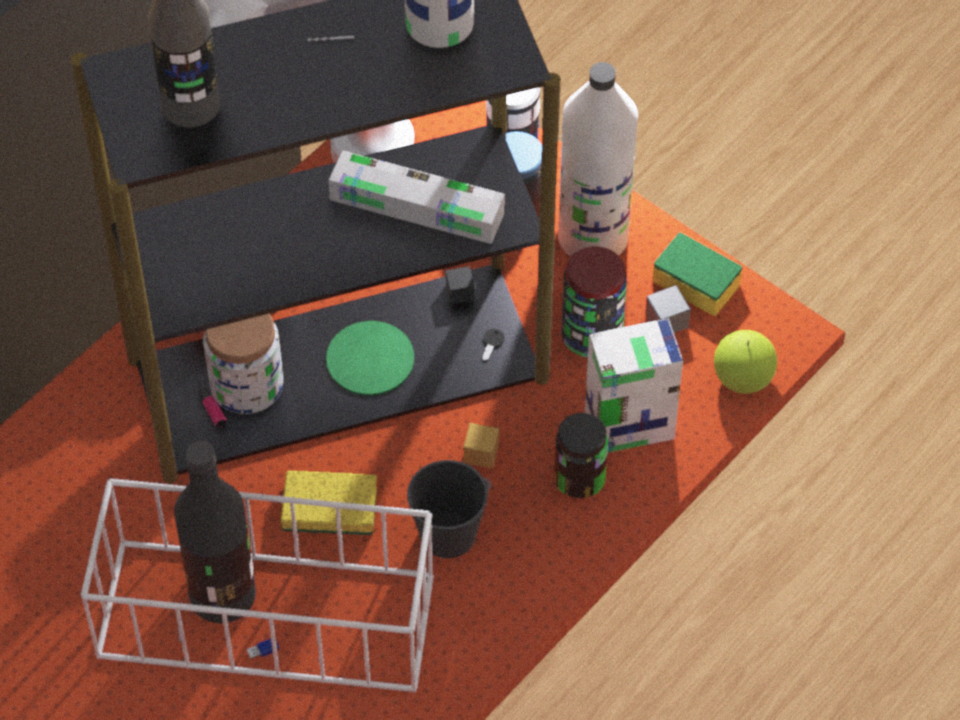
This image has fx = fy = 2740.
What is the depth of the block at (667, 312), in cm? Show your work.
Actual span ~ 5.2 cm
Opposite edges: (660, 291), (675, 331)
Span in the image = sqrt((675 - 660)**2 + (331 - 291)**2) = 43 px
Distance = focal length * actual span / span in the image = 2740 * 5.2 / 43 = 331.3 cm
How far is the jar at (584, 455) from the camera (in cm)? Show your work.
Actual span ~ 5.8 cm
Opposite edges: (555, 454), (606, 456)
Span in the image = sqrt((606 - 555)**2 + (456 - 454)**2) = 51 px
Distance = focal length * actual span / span in the image = 2740 * 5.8 / 51 = 311.6 cm
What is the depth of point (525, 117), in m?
3.370
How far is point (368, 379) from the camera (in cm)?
325.4
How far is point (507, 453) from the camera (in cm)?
321.2
